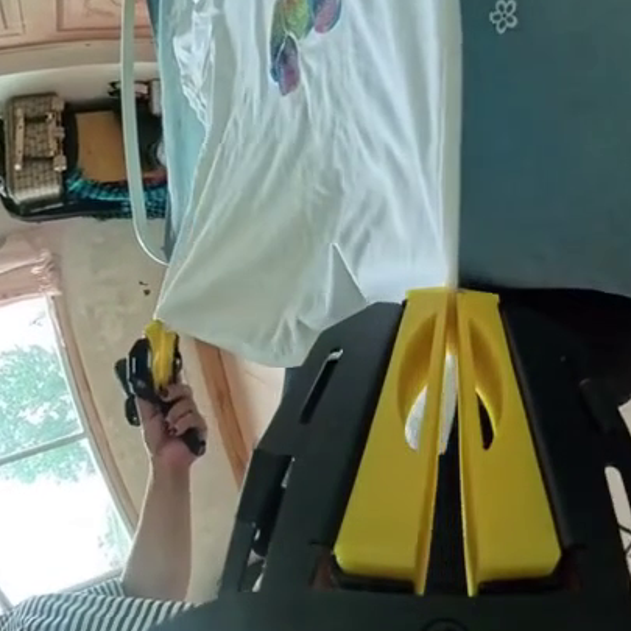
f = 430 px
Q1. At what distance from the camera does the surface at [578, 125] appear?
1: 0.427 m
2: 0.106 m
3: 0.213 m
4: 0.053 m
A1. 3

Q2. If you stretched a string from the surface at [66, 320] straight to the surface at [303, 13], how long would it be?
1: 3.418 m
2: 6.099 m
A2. 1

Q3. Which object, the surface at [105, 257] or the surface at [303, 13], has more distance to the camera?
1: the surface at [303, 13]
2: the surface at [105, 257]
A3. 2

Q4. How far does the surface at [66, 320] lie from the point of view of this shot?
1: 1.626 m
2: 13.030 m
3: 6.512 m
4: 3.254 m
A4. 4

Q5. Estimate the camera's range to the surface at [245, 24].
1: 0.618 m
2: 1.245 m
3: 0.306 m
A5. 1

